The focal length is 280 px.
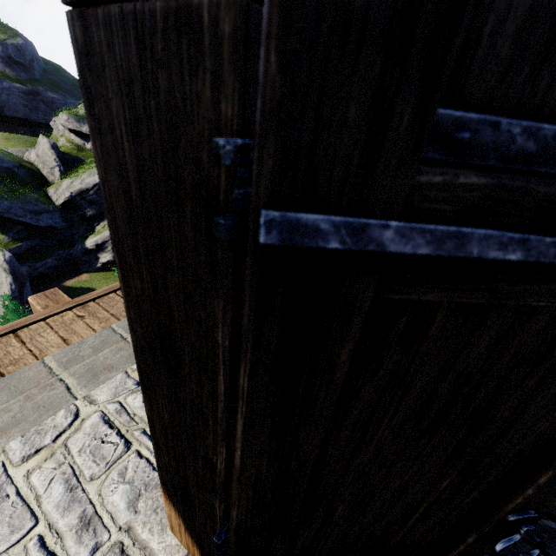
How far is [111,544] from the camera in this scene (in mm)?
1360

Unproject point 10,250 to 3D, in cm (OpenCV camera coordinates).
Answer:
(-2851, -292, 2967)

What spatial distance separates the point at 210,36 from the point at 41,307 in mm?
3624

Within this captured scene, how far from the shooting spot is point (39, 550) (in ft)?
4.31

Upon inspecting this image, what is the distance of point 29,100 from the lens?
43969 mm

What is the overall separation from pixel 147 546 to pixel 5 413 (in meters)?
1.30

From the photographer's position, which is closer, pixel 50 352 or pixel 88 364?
pixel 88 364

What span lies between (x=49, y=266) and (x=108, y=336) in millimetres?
39088

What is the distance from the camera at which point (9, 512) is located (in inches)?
55.7

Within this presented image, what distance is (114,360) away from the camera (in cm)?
228

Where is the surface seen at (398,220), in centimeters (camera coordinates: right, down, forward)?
(12, -6, 27)

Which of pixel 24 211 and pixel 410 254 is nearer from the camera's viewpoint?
pixel 410 254

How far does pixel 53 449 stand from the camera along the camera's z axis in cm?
168

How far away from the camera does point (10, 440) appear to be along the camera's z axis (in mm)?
1694

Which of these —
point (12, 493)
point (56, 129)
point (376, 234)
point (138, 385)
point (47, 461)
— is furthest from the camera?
point (56, 129)

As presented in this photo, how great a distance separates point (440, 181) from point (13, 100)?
64.1 metres

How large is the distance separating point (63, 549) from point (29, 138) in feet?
189

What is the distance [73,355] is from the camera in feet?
7.47

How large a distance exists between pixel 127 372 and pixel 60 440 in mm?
567

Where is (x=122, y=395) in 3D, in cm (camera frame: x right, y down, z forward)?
(-114, 86, 204)

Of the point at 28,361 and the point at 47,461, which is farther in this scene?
the point at 28,361

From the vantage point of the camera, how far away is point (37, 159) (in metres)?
32.8

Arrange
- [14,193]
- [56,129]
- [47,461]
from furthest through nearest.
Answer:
[56,129], [14,193], [47,461]
